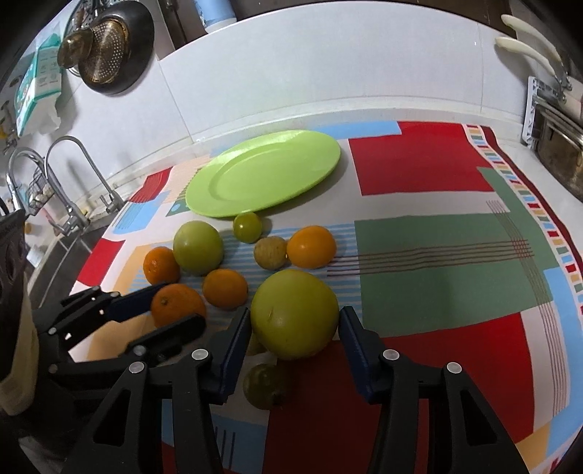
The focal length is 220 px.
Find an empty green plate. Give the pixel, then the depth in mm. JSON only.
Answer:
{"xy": [266, 175], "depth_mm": 285}

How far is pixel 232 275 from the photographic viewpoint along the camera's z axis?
0.16 m

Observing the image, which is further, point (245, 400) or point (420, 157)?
point (420, 157)

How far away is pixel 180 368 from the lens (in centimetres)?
6.4

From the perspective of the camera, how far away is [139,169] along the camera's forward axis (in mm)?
427

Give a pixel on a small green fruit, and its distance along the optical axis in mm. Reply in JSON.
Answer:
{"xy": [264, 385], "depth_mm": 104}

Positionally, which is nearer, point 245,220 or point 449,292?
point 449,292

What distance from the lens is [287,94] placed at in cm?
31.5

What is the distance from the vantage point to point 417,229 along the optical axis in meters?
0.18

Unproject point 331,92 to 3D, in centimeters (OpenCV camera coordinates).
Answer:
(6.1, -26.5, 30.4)

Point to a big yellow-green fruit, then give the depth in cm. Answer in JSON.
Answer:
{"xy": [293, 314], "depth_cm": 9.9}

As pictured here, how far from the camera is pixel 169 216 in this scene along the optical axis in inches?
11.58

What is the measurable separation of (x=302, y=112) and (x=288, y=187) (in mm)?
195

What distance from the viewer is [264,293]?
0.362 ft

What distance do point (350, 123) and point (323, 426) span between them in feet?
1.31

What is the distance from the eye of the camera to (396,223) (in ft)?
0.61

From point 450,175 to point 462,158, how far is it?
0.216ft

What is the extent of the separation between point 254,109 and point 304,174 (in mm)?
204

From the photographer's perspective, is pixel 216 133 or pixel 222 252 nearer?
pixel 222 252

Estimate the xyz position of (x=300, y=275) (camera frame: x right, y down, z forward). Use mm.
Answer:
(3, 13, 115)
